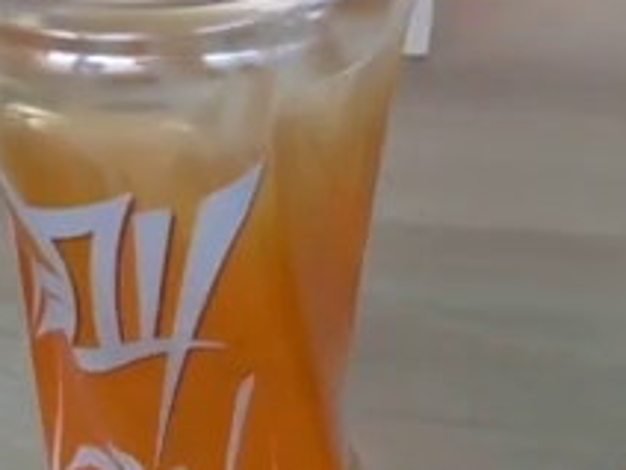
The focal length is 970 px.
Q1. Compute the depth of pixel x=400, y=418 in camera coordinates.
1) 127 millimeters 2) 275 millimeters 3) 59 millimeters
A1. 2

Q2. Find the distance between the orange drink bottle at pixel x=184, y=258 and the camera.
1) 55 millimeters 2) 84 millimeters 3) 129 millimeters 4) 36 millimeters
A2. 3

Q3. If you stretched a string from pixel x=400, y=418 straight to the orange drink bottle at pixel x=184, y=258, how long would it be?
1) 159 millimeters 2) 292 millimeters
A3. 1

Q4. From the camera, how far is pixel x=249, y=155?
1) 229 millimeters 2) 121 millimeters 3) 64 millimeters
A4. 2

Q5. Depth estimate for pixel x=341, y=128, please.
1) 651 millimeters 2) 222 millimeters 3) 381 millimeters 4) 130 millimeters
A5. 4

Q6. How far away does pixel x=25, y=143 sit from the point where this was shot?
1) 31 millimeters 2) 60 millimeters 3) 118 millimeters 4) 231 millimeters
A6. 3

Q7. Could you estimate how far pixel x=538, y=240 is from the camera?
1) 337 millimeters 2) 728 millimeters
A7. 1

